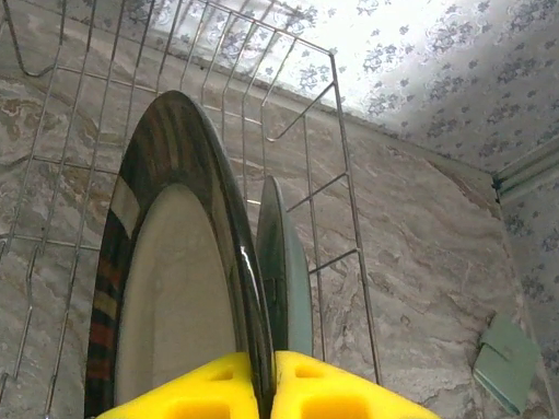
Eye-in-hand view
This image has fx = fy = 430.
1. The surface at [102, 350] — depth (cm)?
24.0
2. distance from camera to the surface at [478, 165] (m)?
0.762
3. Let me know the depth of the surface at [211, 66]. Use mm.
542
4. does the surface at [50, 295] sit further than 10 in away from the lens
Yes.
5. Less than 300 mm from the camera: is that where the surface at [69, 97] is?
No.
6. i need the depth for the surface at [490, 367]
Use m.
0.528
